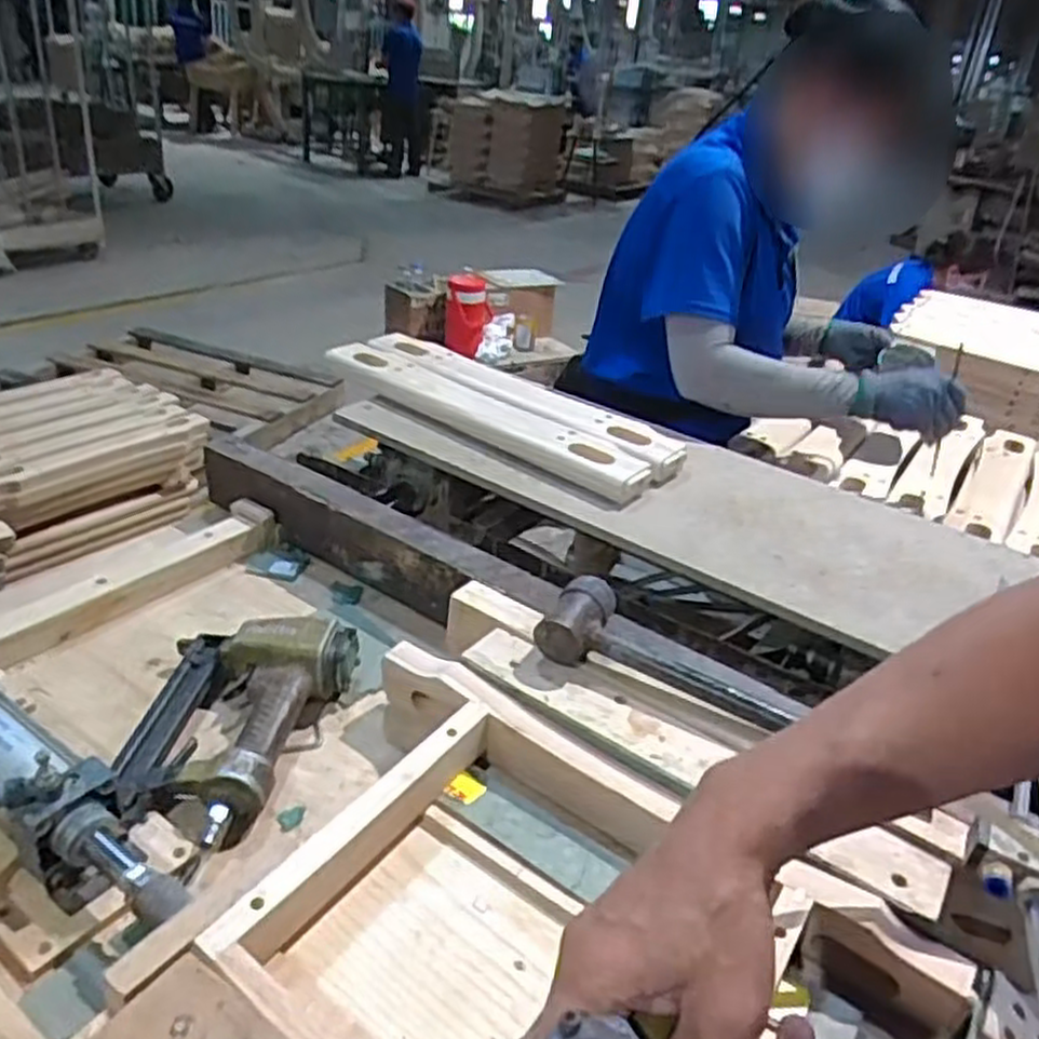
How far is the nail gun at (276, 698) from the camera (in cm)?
69.3
